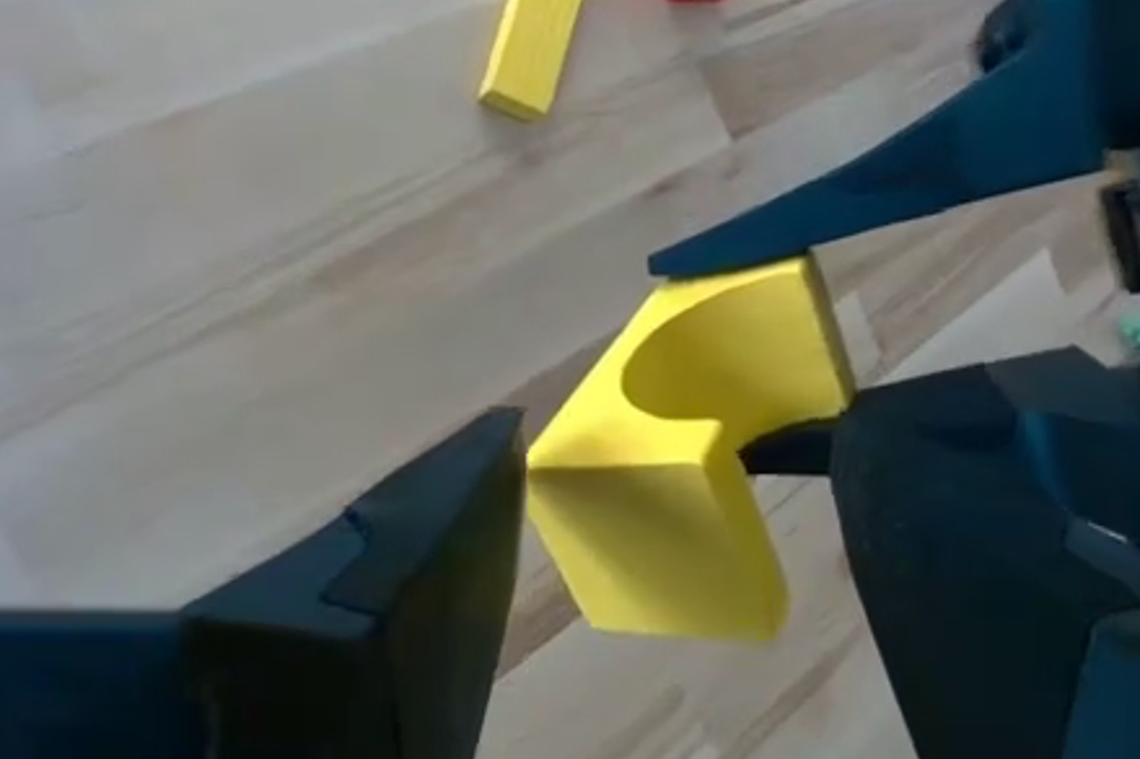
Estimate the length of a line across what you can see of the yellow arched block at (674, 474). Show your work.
True size ≈ 6.3 cm
Endpoints: (628, 632), (735, 272)
Size in the image = √((735 - 628)² + (632 - 272)²) = 376 px
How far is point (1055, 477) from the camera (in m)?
0.141
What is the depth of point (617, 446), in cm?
11.4
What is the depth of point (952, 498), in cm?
8.0
